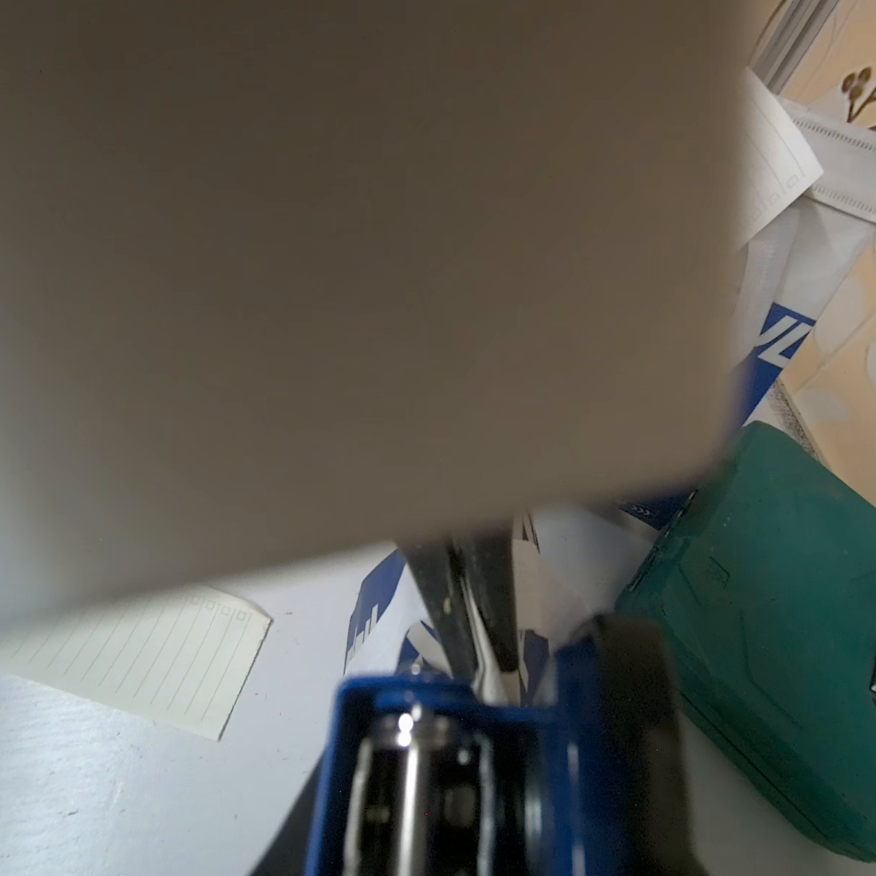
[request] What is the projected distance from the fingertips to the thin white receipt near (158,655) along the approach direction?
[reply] 139 millimetres.
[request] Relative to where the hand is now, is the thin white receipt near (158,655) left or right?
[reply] Left.
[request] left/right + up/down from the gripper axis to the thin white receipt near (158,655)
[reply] Left: 183 millimetres; down: 153 millimetres.
